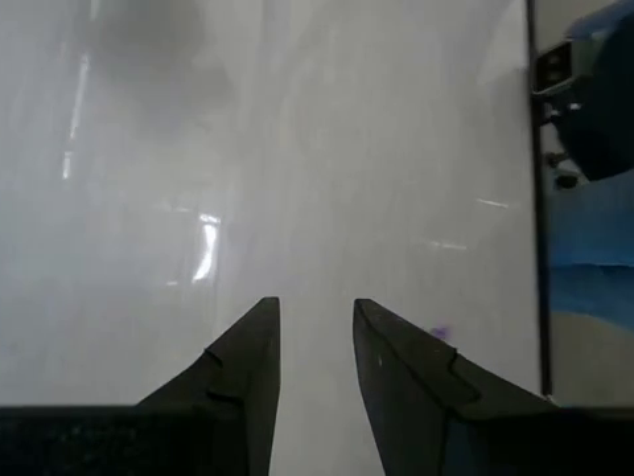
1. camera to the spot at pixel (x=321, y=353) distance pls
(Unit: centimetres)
32.9 cm from the camera.
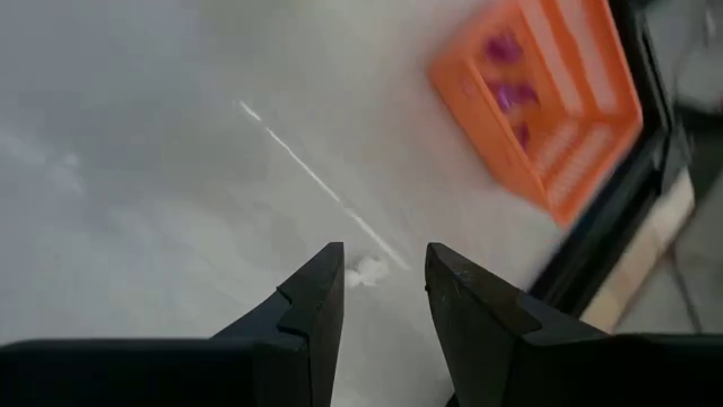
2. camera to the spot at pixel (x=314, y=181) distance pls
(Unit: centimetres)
23.0 cm from the camera.
